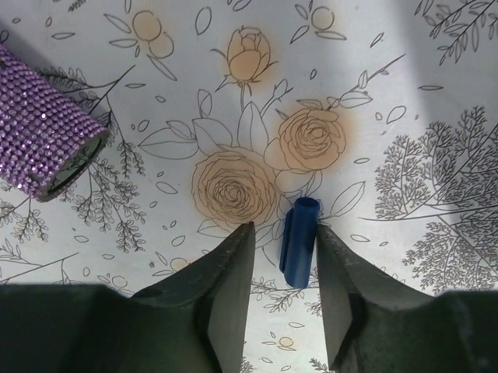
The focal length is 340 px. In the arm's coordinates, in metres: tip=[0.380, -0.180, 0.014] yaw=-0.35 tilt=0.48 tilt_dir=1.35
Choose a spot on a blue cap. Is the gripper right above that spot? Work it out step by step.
Blue cap: at (299, 235)
Where the gripper would land: (284, 230)
Offset right in the image ≈ 0.007 m
Offset up in the image ≈ 0.001 m
Image right, in the arm's axes = (cos(yaw), sin(yaw)) = (cos(-0.35), sin(-0.35)) = (0.939, -0.343)
Image up, in the arm's axes = (-sin(yaw), cos(yaw)) = (0.343, 0.939)
Move = offset right × image right + offset up × image up = 0.007 × (0.939, -0.343) + 0.001 × (0.343, 0.939) = (0.007, -0.001) m
New position = tip + move = (0.380, -0.180) + (0.007, -0.001) = (0.387, -0.181) m
Length of the move = √(0.007² + (-0.001)²) = 0.007 m
Lined up (within 0.02 m)? 0.007 < 0.02, so yes
